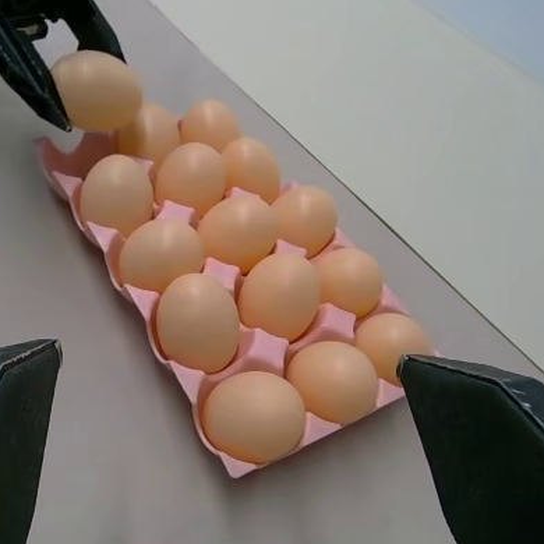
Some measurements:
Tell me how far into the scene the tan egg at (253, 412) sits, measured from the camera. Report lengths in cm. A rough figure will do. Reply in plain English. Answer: The tan egg at (253, 412) is at a depth of 23 cm.
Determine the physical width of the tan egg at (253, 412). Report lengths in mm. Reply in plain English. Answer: The tan egg at (253, 412) measures 43 mm across.
